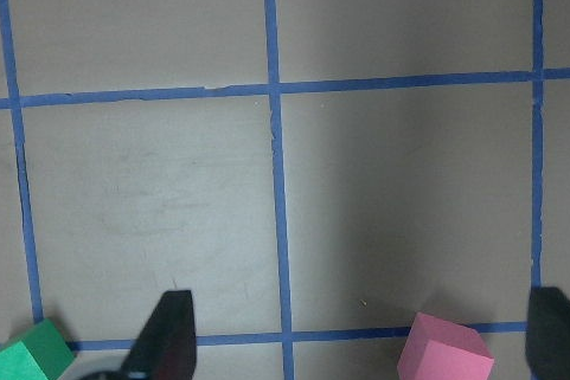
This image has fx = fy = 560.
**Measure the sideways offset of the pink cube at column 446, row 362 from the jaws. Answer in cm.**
8.9 right

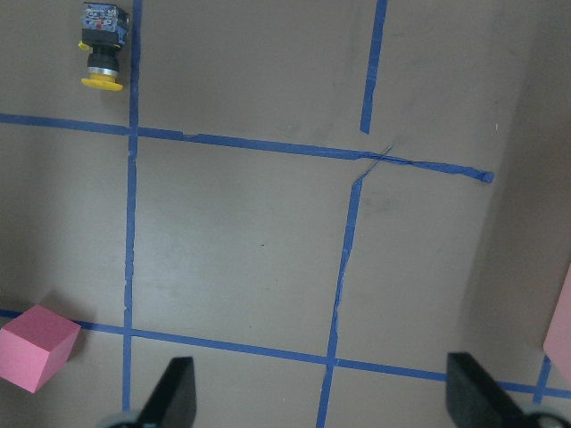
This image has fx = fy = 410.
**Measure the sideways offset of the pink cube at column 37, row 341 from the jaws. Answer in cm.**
28.5 left

